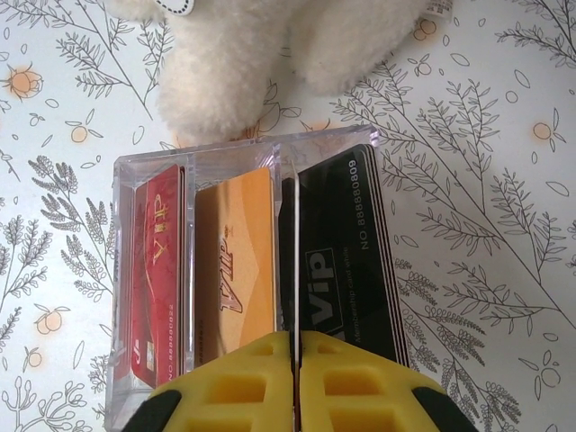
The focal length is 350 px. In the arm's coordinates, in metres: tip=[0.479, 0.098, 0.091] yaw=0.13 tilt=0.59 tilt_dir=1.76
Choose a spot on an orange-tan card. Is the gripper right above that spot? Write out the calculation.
Orange-tan card: pixel (235, 310)
Where the gripper would land: (300, 313)
Error right in the picture ≈ -0.022 m
Error up in the picture ≈ 0.007 m
Picture right, in the arm's axes = (cos(yaw), sin(yaw)) = (cos(0.13), sin(0.13)) = (0.992, 0.130)
Picture up, in the arm's axes = (-sin(yaw), cos(yaw)) = (-0.130, 0.992)
Move = error right × picture right + error up × picture up = -0.022 × (0.992, 0.130) + 0.007 × (-0.130, 0.992) = (-0.023, 0.004) m
Target = tip + move = (0.479, 0.098) + (-0.023, 0.004) = (0.456, 0.102) m
Distance to move = √((-0.023)² + 0.004²) = 0.023 m
Lined up (within 0.02 m)? 0.023 ≥ 0.02, so no
